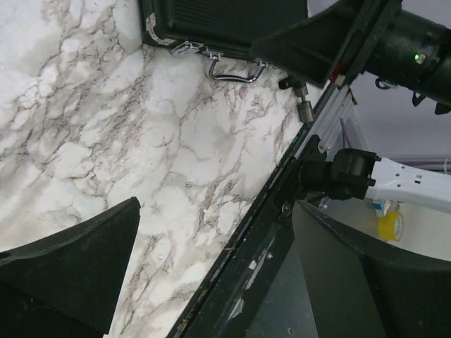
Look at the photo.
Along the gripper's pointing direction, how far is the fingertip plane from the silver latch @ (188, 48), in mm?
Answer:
262 mm
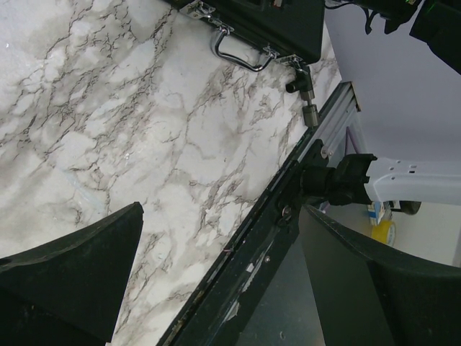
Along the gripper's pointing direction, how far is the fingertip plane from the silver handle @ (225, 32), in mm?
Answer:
313 mm
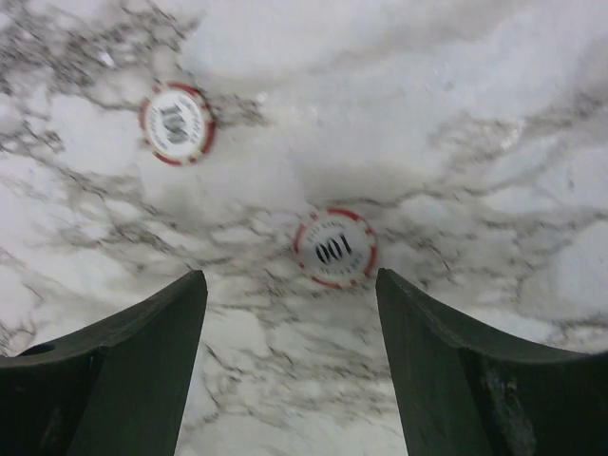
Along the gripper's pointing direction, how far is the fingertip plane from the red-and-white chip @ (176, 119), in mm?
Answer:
82 mm
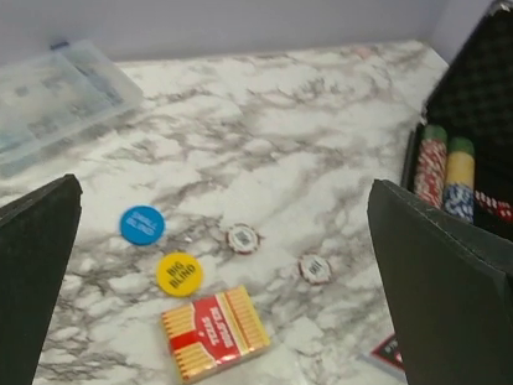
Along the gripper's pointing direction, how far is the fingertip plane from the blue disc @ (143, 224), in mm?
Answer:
188 mm
